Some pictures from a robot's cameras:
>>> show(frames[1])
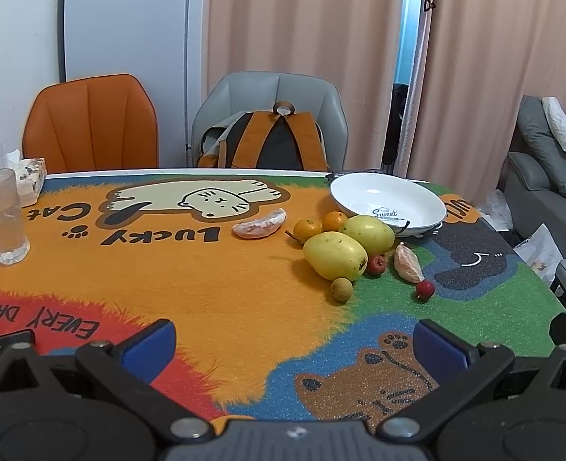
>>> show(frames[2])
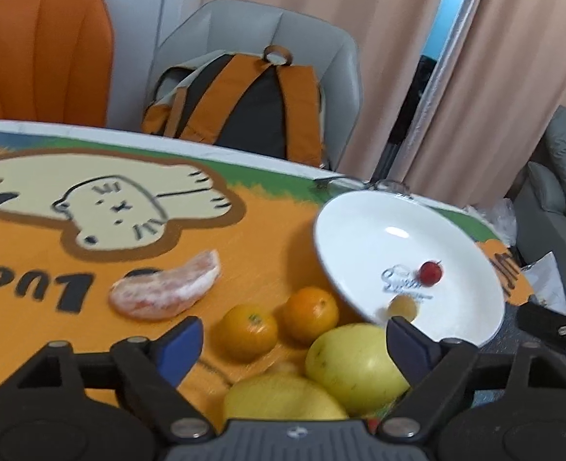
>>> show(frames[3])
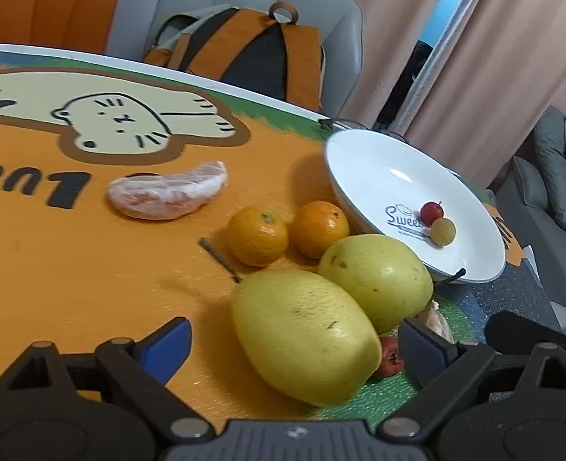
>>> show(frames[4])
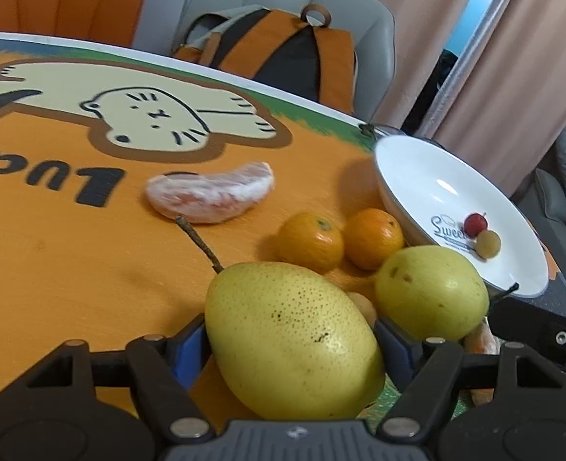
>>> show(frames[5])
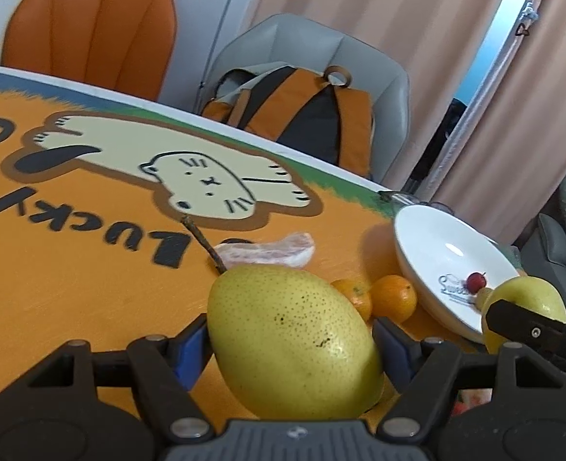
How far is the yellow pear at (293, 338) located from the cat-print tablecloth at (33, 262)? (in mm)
205 mm.
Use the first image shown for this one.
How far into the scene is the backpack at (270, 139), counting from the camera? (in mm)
974 mm.
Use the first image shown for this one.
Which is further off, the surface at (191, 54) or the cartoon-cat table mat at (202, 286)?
The surface at (191, 54).
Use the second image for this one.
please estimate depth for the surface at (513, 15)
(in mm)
1137 mm.
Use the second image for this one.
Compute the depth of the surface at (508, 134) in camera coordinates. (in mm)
1557 mm.
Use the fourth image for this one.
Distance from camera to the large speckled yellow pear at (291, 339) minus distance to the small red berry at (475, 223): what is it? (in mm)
-203 mm.
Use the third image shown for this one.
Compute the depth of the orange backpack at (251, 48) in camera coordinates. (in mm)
624 mm.
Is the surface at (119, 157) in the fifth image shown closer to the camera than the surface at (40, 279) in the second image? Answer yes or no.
No.
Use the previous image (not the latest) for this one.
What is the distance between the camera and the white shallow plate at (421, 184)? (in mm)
343 mm.
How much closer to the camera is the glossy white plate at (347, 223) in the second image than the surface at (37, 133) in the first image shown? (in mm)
577 mm.
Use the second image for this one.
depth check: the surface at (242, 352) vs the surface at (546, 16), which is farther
The surface at (546, 16).
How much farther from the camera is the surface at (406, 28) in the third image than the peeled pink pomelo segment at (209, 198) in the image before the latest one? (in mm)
1081 mm.
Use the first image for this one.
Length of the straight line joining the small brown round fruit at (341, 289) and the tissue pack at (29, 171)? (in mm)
620 mm.
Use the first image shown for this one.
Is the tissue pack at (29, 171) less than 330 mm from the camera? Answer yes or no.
No.
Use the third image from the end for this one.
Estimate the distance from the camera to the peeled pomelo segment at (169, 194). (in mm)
225 mm.
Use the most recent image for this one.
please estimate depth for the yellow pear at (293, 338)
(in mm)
111 mm.
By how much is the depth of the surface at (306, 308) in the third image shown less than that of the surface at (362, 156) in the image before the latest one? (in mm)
213 mm.
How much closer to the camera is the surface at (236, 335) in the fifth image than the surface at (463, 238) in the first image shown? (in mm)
454 mm.
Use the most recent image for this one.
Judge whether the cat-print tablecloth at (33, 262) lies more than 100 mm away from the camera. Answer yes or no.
Yes.
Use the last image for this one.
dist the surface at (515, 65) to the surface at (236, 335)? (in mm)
1714 mm.
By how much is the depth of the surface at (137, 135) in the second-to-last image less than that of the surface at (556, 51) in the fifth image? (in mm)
889 mm.
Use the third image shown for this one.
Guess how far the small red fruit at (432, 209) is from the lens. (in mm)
338 mm.
